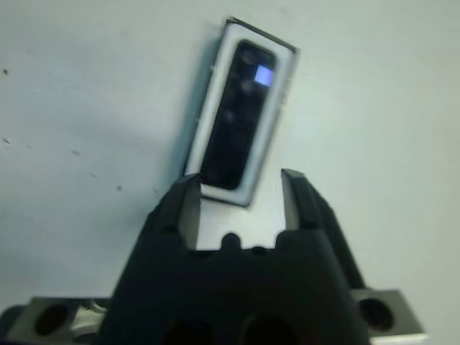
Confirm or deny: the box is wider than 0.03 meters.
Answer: yep
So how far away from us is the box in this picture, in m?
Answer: 0.130
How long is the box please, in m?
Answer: 0.103
